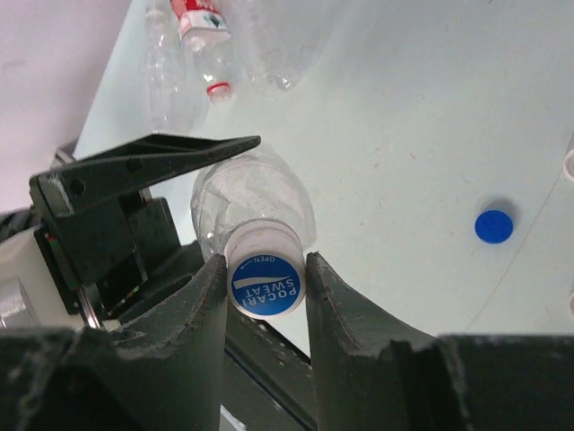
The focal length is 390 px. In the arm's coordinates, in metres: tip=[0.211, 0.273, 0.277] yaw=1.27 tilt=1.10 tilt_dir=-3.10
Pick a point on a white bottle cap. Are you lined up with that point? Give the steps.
White bottle cap: at (264, 247)
Going straight down, the gripper lands at: (266, 262)
Offset right in the image ≈ 0.009 m
Offset up in the image ≈ 0.006 m
Image right, in the arm's axes = (cos(yaw), sin(yaw)) = (cos(1.27), sin(1.27)) = (0.296, 0.955)
Image up, in the arm's axes = (-sin(yaw), cos(yaw)) = (-0.955, 0.296)
Move = offset right · image right + offset up · image up = 0.009 · (0.296, 0.955) + 0.006 · (-0.955, 0.296) = (-0.003, 0.010) m
Goal = tip + move = (0.211, 0.273) + (-0.003, 0.010) = (0.208, 0.283) m
Length of the move = √((-0.003)² + 0.010²) = 0.010 m
Lined up (within 0.02 m)? 0.010 < 0.02, so yes
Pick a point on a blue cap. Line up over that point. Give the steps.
Blue cap: at (493, 224)
Going straight down, the gripper lands at: (266, 262)
Offset right in the image ≈ 0.060 m
Offset up in the image ≈ 0.029 m
Image right, in the arm's axes = (cos(yaw), sin(yaw)) = (cos(1.27), sin(1.27)) = (0.296, 0.955)
Image up, in the arm's axes = (-sin(yaw), cos(yaw)) = (-0.955, 0.296)
Move = offset right · image right + offset up · image up = 0.060 · (0.296, 0.955) + 0.029 · (-0.955, 0.296) = (-0.010, 0.066) m
Goal = tip + move = (0.211, 0.273) + (-0.010, 0.066) = (0.201, 0.339) m
Length of the move = √((-0.010)² + 0.066²) = 0.067 m
Lined up before the move (within 0.02 m)? 0.067 ≥ 0.02, so no
